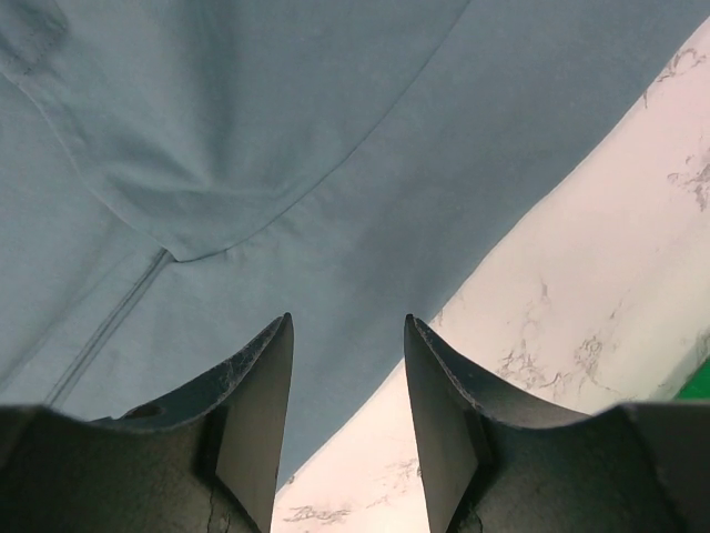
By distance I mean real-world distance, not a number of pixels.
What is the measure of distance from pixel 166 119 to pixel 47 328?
0.117 metres

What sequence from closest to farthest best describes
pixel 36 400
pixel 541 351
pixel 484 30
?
pixel 484 30, pixel 36 400, pixel 541 351

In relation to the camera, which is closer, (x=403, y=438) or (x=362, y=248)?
(x=362, y=248)

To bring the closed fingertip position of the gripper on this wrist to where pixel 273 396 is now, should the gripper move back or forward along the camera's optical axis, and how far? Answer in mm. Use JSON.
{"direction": "back", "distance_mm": 36}

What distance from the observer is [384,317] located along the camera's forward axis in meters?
0.232

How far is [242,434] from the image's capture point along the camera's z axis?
81 millimetres

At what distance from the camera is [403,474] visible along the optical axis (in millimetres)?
265

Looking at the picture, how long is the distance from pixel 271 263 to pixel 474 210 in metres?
0.106

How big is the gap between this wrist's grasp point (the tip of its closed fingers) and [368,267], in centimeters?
7.7

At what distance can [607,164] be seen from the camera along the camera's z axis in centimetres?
22.5

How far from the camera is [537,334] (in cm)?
25.0

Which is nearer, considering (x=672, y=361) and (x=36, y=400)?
(x=36, y=400)

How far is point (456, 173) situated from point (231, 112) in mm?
110

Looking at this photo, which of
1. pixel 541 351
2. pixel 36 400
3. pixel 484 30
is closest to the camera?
pixel 484 30

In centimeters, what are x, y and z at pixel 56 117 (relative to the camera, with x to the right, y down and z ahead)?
(-12.6, -6.4, 18.2)

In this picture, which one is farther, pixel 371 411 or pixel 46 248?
pixel 371 411

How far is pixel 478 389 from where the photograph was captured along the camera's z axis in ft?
0.282

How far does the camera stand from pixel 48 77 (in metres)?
0.178

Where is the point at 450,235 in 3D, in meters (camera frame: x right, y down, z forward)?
(0.050, -0.016, 0.224)

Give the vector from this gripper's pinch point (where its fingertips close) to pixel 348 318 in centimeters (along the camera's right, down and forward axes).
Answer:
(0.0, 0.6, 8.0)

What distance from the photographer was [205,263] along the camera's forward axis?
0.210m

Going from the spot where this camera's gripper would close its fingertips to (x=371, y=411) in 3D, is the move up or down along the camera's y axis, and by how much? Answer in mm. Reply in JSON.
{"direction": "down", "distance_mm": 62}

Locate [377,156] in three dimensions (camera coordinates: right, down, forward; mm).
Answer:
(12, -53, 207)

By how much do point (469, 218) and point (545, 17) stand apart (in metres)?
0.098

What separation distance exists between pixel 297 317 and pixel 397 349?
58 mm

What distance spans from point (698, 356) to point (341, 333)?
9.05 inches

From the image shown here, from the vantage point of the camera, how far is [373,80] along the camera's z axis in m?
0.197
